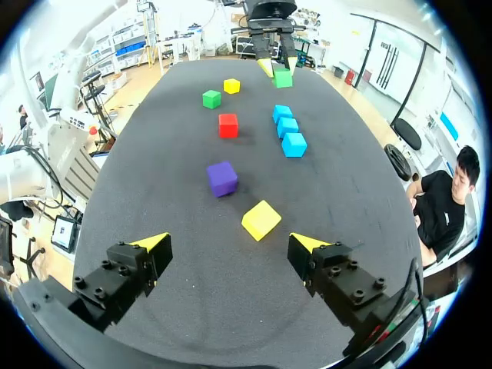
**Please give distance of the red cube at (227, 121) from the green cube at (211, 96). Roughly is fine.**
10 cm.

**What does the purple cube at (223, 177) measure across? Roughly is fine.**
3 cm.

